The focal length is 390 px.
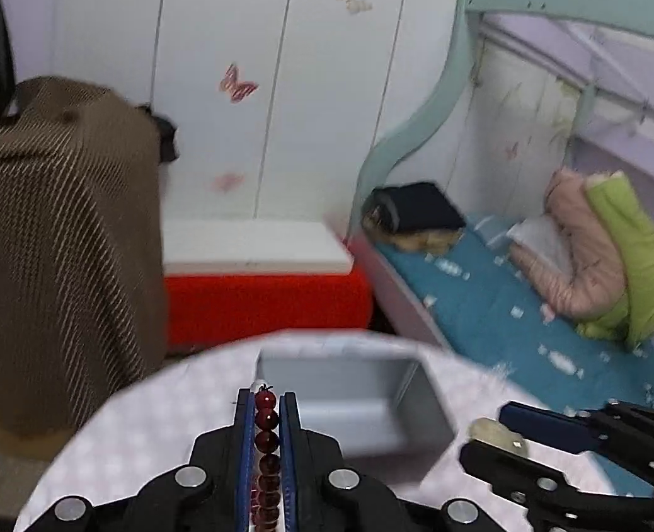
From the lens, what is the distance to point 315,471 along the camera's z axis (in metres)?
0.077

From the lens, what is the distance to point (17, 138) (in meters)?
0.456

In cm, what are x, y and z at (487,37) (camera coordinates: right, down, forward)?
(68.3, -92.7, 127.5)

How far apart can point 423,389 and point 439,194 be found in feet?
3.865

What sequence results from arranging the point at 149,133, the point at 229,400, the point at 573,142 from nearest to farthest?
the point at 229,400, the point at 149,133, the point at 573,142

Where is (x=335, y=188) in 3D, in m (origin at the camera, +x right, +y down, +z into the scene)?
(0.037, -0.293, 1.457)

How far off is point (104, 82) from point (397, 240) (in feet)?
3.594

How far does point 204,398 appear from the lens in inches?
12.50

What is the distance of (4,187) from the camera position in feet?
1.366

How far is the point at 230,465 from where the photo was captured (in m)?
0.076

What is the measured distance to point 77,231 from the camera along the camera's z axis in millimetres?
483

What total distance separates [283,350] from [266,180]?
1051 millimetres

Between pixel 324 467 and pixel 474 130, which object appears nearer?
pixel 324 467

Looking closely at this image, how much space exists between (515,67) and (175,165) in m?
1.450

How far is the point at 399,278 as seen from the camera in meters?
1.214

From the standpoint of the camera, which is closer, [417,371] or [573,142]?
[417,371]

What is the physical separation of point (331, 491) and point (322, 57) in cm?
134.5

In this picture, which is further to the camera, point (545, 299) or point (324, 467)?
point (545, 299)

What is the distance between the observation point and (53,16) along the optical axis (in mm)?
769

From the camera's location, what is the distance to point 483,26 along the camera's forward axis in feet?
4.046

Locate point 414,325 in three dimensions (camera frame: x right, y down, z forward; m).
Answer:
(0.260, 0.169, 1.108)

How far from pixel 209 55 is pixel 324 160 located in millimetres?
551

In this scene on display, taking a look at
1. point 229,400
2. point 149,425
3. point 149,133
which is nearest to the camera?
point 149,425
